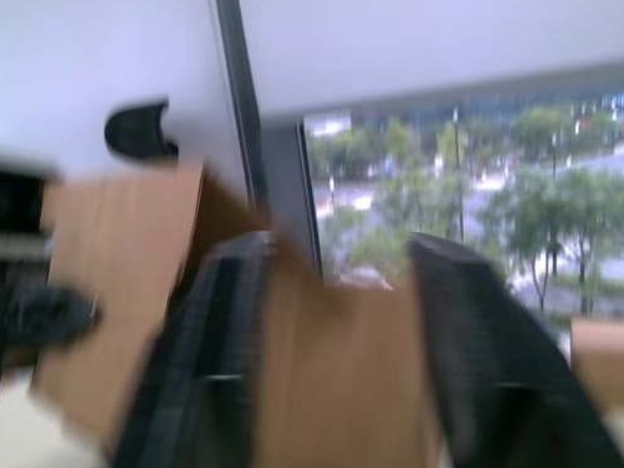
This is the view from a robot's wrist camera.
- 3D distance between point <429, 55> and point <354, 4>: 18.1 centimetres.
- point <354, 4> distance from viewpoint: 90.1 centimetres.
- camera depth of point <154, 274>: 17.9 centimetres.
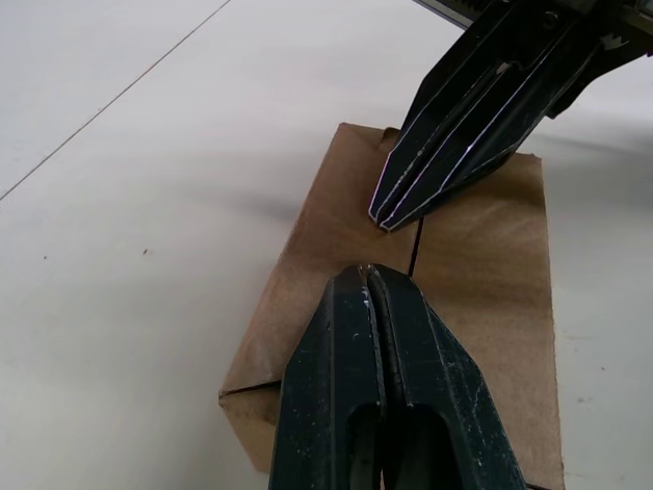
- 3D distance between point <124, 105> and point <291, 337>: 22.7 centimetres.
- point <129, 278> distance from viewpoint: 17.3 centimetres.
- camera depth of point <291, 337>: 9.1 centimetres.
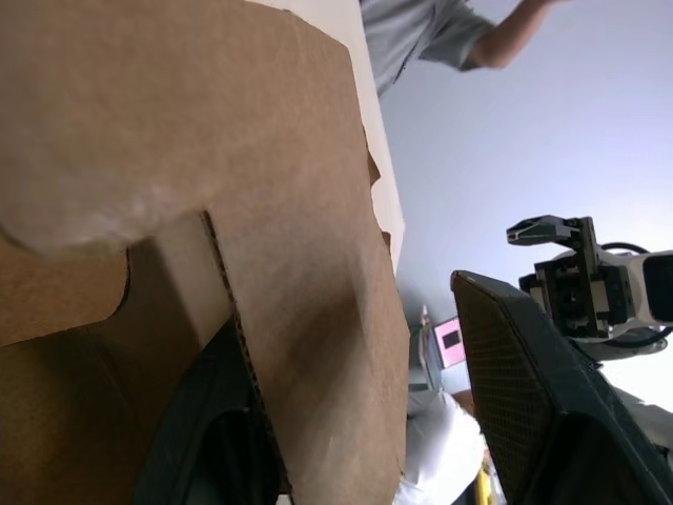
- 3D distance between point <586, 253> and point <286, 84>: 25.8 centimetres.
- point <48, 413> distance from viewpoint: 8.7 centimetres.
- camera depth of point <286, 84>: 7.0 centimetres.
